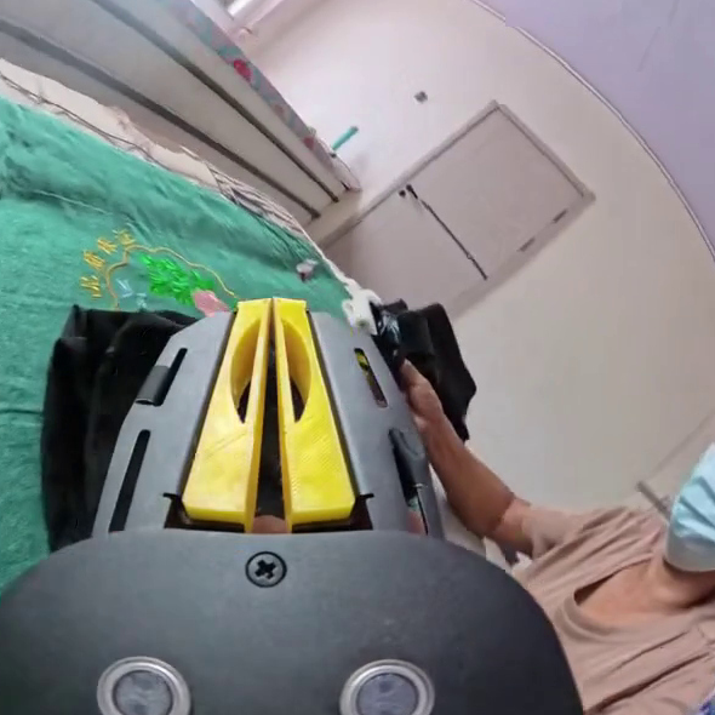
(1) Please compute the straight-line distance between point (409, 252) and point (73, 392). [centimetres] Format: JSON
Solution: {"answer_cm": 279.6}
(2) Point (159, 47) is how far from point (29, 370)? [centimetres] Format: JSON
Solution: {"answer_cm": 140.0}
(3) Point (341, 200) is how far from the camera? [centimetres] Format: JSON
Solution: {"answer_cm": 278.5}
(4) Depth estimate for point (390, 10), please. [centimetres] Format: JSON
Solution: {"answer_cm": 229.8}
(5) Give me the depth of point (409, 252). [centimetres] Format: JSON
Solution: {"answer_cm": 276.5}
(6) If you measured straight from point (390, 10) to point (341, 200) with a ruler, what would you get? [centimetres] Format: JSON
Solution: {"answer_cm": 215.8}
